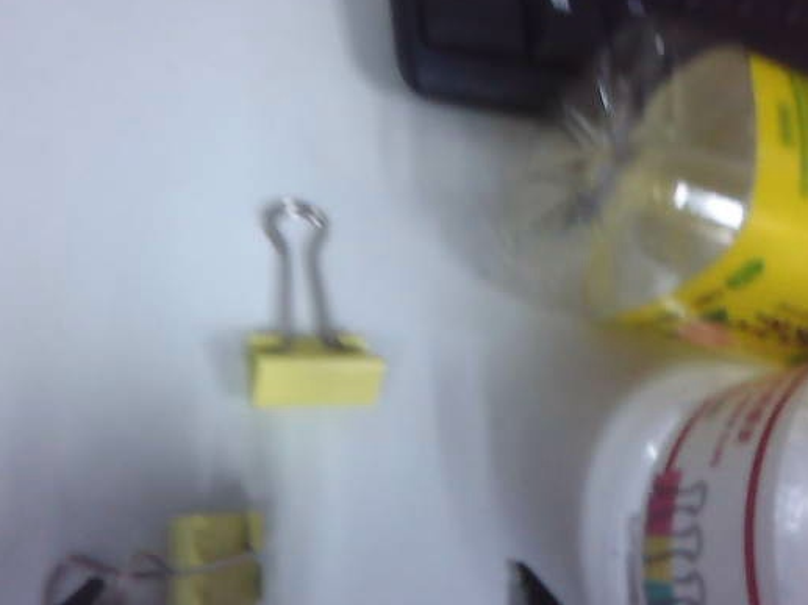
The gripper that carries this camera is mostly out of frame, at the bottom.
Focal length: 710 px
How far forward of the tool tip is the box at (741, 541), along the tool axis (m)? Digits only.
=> 0.027
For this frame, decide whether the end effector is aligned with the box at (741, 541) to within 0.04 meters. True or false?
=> false
